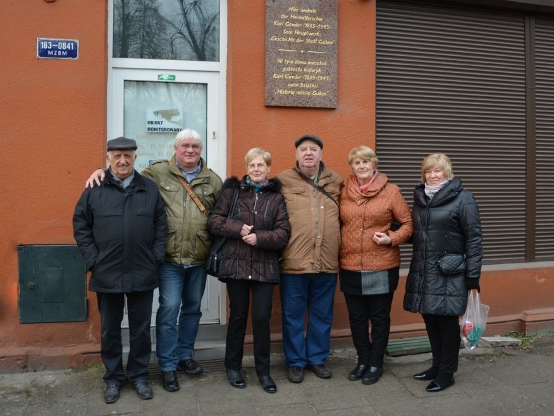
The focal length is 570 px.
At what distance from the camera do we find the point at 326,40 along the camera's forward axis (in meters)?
5.04

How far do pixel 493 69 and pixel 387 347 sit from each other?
120 inches

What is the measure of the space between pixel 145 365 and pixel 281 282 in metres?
1.16

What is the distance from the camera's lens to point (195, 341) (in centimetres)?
488

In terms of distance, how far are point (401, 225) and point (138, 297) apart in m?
2.02

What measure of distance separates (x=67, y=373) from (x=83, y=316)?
448 mm

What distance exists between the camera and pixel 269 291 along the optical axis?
427 centimetres

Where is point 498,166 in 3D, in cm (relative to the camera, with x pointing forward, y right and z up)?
(586, 232, 43)

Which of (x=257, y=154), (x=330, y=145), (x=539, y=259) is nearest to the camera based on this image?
(x=257, y=154)

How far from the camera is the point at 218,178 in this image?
447 cm

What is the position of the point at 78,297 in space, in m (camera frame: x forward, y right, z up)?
(4.73, -1.63, -0.73)

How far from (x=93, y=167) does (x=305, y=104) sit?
1.87 metres

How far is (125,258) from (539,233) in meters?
4.37

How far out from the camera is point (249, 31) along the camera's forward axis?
4902 mm

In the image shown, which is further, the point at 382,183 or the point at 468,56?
the point at 468,56

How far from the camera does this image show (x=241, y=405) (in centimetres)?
402

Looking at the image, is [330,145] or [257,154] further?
[330,145]

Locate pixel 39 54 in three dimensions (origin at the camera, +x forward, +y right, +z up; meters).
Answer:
(4.59, -1.91, 1.23)

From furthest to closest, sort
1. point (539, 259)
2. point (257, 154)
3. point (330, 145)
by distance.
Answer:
point (539, 259) → point (330, 145) → point (257, 154)

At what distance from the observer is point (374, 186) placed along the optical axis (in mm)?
4256

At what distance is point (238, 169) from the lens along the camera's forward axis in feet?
16.2

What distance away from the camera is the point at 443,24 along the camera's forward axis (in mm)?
5635
